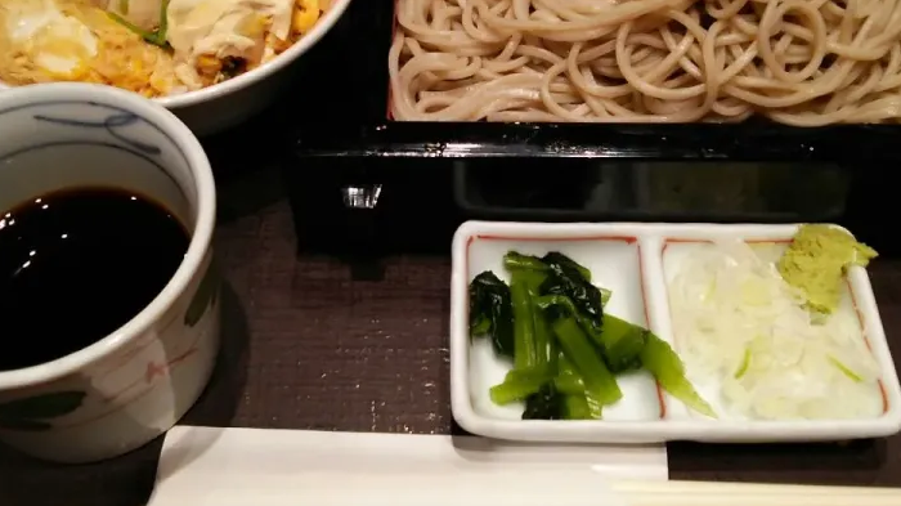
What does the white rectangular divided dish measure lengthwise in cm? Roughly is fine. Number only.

12

